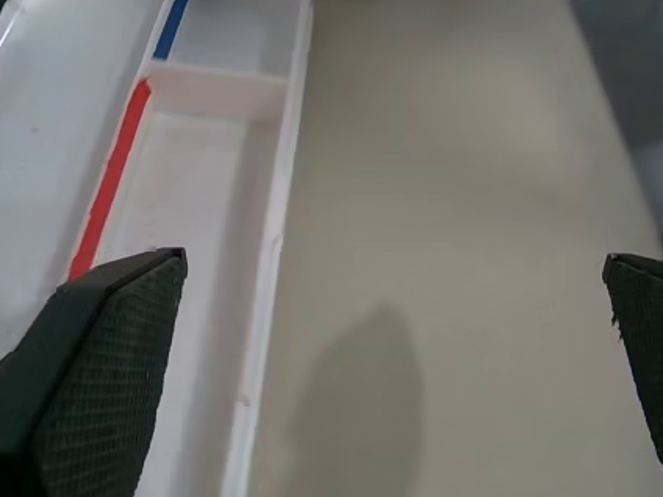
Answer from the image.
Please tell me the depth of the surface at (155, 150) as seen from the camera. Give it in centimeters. 16.5 cm
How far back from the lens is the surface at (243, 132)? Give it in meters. 0.172 m
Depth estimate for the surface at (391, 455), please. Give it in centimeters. 13.2 cm
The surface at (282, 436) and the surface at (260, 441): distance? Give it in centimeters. 0.5 cm
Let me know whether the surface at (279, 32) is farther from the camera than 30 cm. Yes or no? no
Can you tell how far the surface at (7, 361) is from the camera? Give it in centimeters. 6.6 cm
